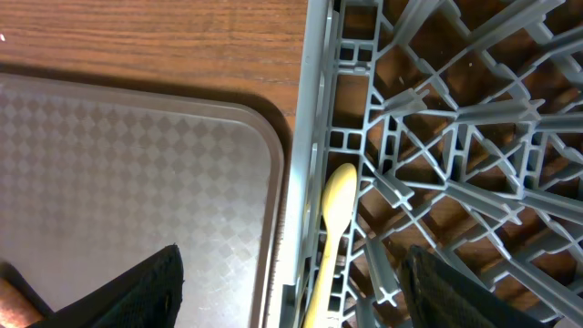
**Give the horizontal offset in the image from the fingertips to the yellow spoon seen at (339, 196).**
0.036 m right

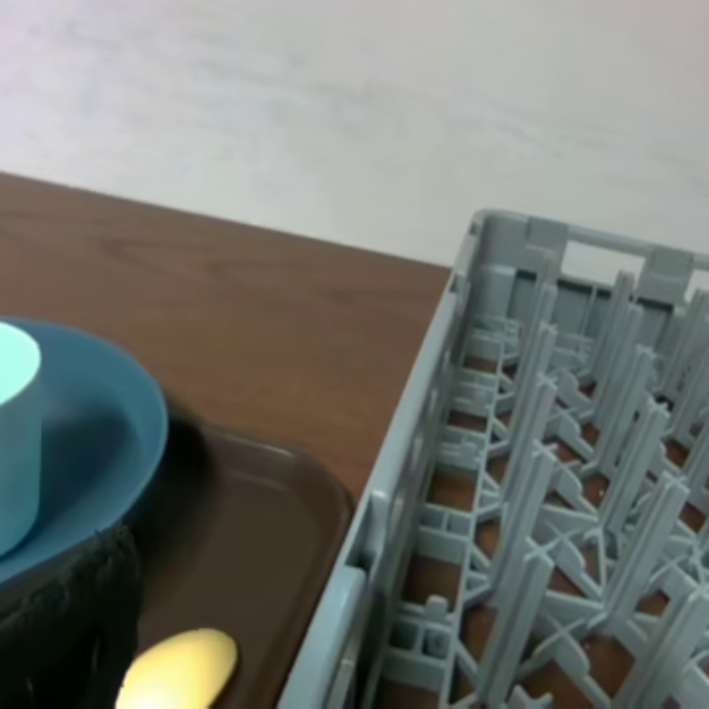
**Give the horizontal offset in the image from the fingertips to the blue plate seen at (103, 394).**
0.177 m left

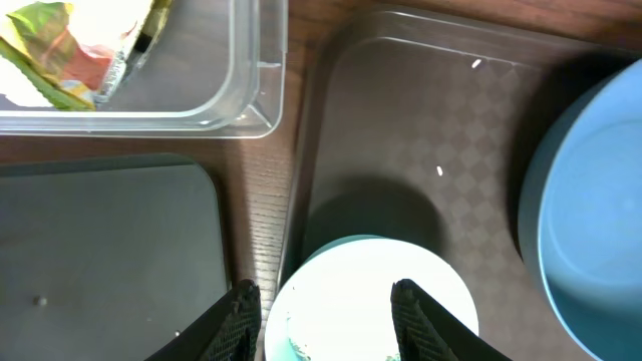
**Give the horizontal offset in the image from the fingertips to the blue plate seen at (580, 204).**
0.179 m right

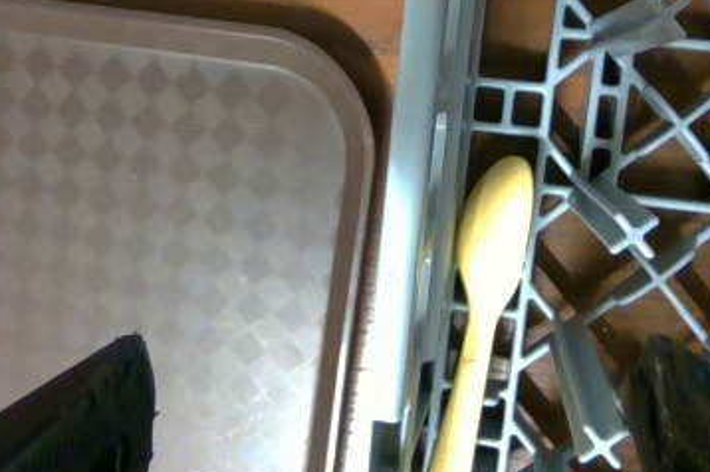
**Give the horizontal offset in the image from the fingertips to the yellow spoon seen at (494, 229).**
0.036 m right

